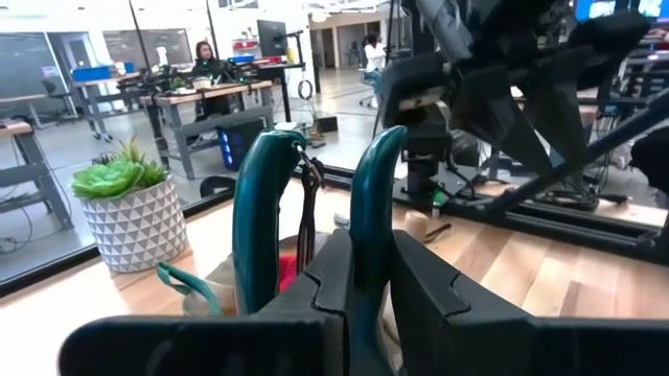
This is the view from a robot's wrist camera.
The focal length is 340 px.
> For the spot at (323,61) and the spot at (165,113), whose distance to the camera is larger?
The spot at (323,61).
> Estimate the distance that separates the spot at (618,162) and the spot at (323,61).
4.17 m.
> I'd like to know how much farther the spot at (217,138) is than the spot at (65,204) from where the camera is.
0.94 m.
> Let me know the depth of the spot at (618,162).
2.53 m.
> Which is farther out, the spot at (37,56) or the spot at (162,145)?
The spot at (37,56).
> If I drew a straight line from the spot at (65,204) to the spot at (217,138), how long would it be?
1.50 m.
